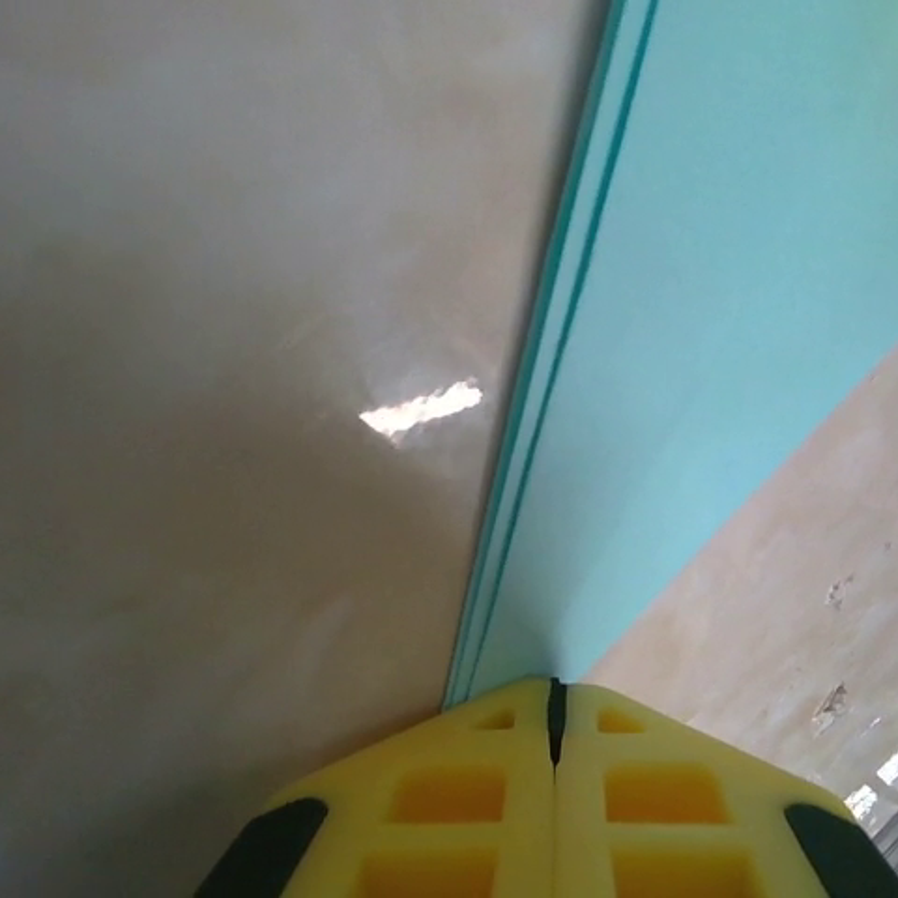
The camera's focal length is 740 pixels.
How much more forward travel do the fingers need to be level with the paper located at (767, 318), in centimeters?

That'd be 2.0 cm.

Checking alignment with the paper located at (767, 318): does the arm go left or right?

Right, no doubt.

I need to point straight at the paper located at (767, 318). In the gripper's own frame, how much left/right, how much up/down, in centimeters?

Move 2.6 cm right and 4.7 cm up.

